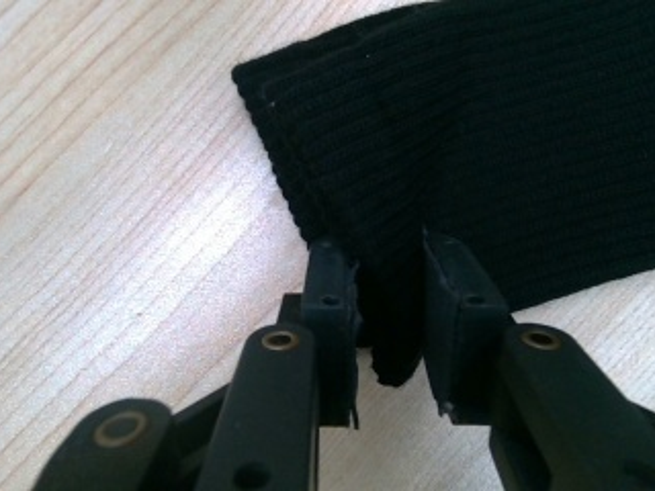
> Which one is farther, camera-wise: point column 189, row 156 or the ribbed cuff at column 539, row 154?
point column 189, row 156
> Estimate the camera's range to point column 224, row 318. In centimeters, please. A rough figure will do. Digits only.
12
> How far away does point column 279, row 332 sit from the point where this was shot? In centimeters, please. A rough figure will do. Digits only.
7
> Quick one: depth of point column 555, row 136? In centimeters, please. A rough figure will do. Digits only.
10
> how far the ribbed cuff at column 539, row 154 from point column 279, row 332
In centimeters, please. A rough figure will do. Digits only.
7
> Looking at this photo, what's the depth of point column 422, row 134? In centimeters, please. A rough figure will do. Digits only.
9
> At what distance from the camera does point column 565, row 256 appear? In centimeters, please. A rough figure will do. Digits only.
9
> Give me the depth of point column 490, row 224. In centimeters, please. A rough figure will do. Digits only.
10
